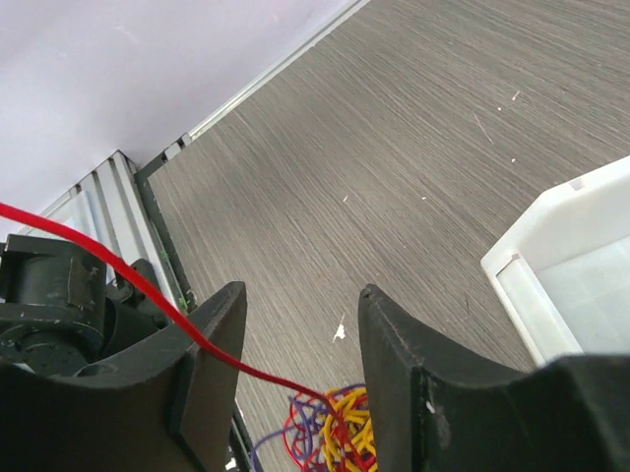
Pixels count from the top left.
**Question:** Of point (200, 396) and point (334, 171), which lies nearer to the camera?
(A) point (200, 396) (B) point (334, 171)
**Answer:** A

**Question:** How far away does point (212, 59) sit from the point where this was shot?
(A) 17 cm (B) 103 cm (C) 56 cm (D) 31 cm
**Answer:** C

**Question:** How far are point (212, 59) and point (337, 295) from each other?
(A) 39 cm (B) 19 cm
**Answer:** A

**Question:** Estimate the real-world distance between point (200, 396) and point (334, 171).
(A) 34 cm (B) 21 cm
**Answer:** A

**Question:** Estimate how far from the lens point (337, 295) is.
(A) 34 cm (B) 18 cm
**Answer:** A

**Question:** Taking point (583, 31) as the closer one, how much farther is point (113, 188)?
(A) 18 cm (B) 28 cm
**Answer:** A

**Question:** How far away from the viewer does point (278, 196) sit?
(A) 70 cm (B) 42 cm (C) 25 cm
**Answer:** B

